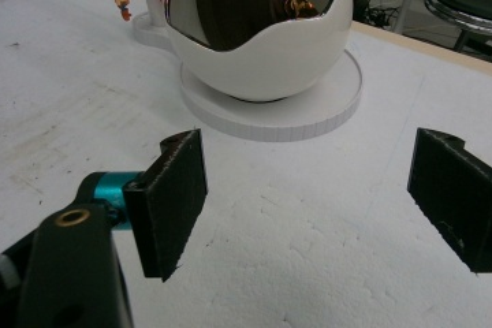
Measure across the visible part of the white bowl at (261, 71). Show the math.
Actual span ≈ 11.3 cm
Edge pixels: (175, 50), (342, 50)
Span in pixels = 342 - 175 = 167 px
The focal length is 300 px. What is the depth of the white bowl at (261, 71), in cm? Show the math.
Depth = focal length · actual span / span in pixels = 300 · 11.3 / 167 = 20.3 cm
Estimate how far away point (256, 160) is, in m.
0.21
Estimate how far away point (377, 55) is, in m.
0.33
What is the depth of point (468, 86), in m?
0.30
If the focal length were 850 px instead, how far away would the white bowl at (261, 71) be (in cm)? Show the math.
Depth = focal length · actual span / span in pixels = 850 · 11.3 / 167 = 57.5 cm
